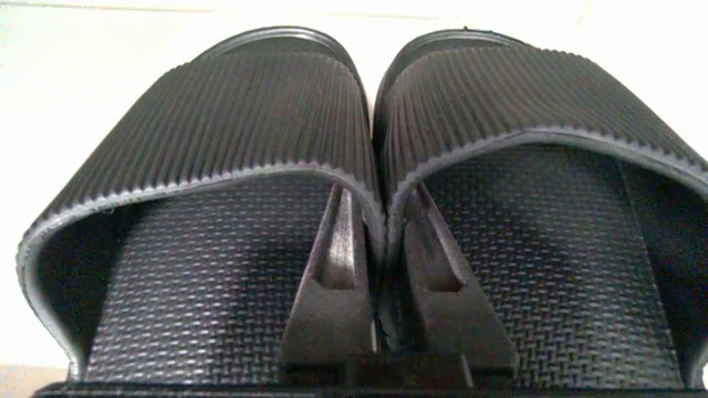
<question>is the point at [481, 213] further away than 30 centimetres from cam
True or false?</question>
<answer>false</answer>
